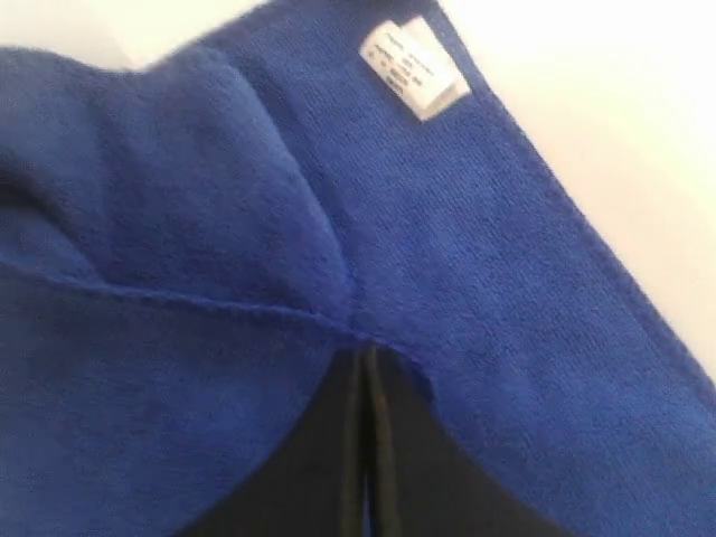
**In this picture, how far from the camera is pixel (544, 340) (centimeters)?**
Its depth is about 13.0 cm.

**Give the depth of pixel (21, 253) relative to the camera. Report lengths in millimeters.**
It's about 123 mm away.

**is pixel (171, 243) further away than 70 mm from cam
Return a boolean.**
true

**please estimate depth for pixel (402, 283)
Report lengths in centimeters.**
That's 13.3 cm.

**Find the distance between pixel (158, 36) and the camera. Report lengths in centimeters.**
It's roughly 16.5 cm from the lens.

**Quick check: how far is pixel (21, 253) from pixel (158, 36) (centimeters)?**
My estimate is 7.8 cm.

